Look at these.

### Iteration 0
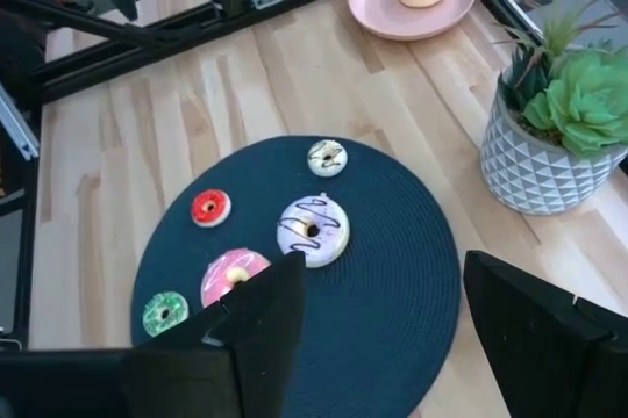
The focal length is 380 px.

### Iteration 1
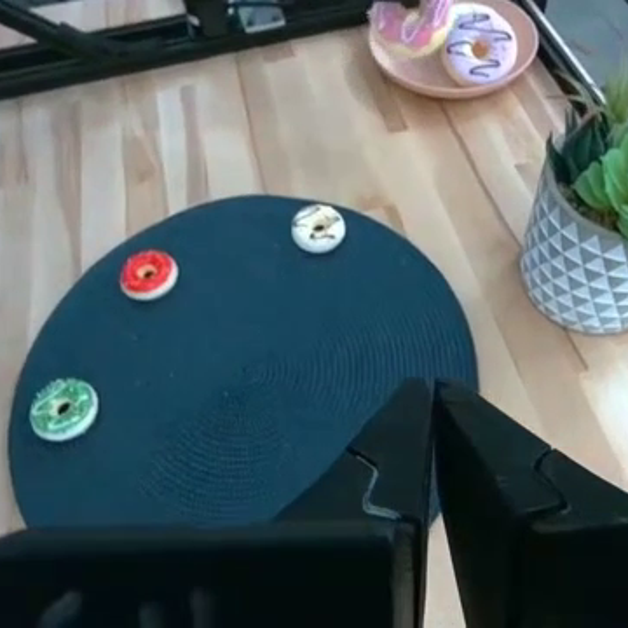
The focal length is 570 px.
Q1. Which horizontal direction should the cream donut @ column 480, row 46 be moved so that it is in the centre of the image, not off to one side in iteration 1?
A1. Left.

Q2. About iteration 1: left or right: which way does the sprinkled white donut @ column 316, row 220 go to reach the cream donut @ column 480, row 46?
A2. Right.

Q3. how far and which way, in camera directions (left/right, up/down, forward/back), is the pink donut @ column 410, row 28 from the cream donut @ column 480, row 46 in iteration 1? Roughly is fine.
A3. 3 inches to the left; 1 inch up; 0 inches forward.

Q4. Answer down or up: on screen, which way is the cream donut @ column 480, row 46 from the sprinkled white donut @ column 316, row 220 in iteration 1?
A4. Up.

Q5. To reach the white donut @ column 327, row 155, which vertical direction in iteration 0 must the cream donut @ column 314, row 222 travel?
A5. Up.

